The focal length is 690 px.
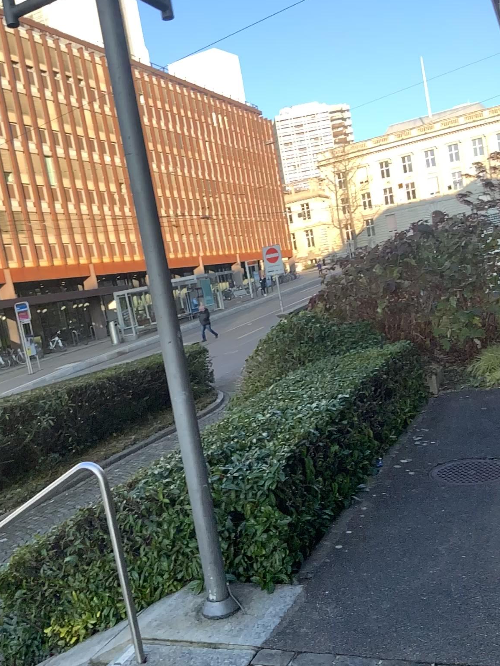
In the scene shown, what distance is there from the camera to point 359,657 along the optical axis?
2.86 meters

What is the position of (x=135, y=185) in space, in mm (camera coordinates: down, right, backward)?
(-719, -557, -3388)

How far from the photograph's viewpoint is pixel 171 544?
4.16 meters

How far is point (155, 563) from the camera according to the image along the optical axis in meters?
4.05

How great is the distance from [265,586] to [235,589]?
19cm

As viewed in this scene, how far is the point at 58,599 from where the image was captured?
445cm

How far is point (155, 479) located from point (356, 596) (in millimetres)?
1564

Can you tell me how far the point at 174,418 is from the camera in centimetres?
351

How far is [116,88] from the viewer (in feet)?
10.7

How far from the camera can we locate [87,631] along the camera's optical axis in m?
4.09

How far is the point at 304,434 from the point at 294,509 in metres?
0.58

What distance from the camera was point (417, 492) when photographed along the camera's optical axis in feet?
16.2

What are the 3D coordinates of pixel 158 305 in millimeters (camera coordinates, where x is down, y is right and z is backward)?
(-139, -458, -3456)

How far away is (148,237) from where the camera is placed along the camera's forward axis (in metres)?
3.45

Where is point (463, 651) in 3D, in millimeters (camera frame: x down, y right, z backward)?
(1298, 867, -2767)
